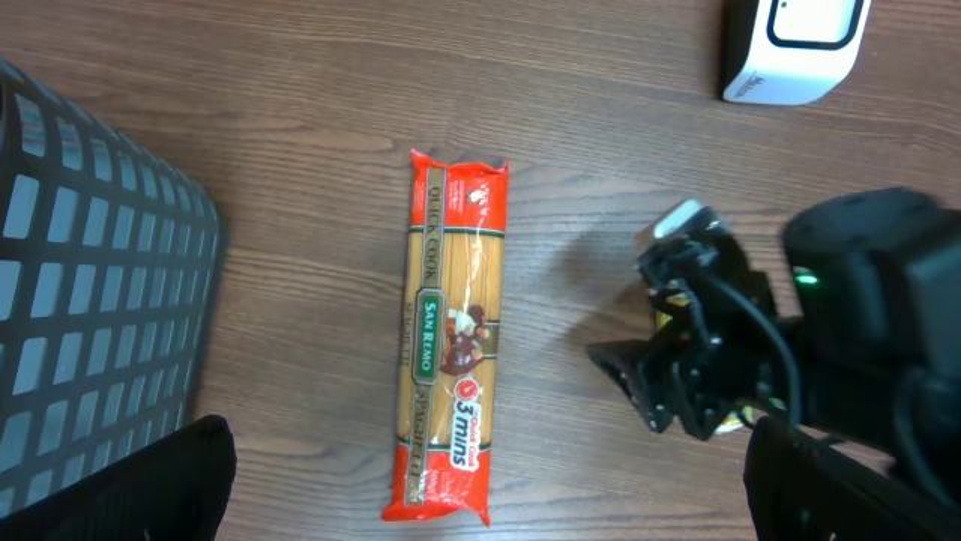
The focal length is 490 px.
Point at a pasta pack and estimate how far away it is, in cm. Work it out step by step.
Position in the image: (458, 208)
Edge pixels: (402, 335), (497, 340)
Size in the image = √((497 − 402)² + (340 − 335)²) = 95 px
Actual size ≈ 8.1 cm
Distance from the camera = focal length × actual size ÷ size in the image = 490 × 8.1 ÷ 95 = 41.8 cm
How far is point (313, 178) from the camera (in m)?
0.444
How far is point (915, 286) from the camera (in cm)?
17.6
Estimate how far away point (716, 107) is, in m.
0.455
